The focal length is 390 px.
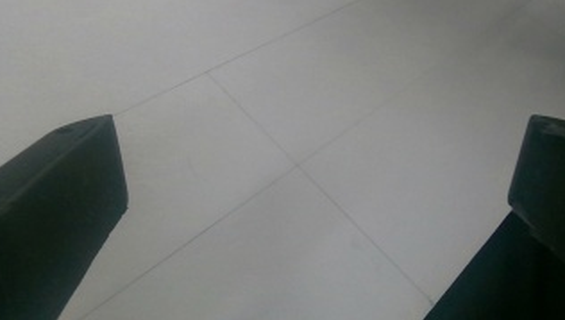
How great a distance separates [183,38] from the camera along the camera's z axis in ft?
0.919

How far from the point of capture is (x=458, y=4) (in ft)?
1.181

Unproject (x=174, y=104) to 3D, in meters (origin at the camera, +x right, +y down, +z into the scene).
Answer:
(-0.068, -0.035, 0.247)

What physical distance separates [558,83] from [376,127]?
185mm

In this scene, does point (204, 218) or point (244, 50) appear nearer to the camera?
point (204, 218)

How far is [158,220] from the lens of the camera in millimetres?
203

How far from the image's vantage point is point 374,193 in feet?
0.764

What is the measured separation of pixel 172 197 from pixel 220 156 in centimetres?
3.8

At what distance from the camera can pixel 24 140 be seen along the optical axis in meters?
0.217

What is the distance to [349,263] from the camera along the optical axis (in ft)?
0.678

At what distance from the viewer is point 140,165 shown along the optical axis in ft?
0.720

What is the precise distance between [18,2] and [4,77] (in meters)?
0.071

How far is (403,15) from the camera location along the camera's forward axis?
33.7 cm

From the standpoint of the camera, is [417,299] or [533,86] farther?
[533,86]

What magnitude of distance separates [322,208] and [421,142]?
90 mm

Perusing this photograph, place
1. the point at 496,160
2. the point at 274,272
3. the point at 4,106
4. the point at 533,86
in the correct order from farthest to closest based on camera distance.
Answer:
the point at 533,86, the point at 496,160, the point at 4,106, the point at 274,272

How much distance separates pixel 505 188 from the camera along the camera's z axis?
251mm

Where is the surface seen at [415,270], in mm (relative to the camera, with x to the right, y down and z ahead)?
(73, 61, 210)

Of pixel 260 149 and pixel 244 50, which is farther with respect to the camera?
pixel 244 50

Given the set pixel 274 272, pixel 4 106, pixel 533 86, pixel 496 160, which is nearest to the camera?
pixel 274 272

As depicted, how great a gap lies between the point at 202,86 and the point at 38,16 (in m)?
0.125

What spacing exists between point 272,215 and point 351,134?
0.080m

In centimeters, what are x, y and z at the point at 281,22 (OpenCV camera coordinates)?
(0.0, -10.8, 30.6)
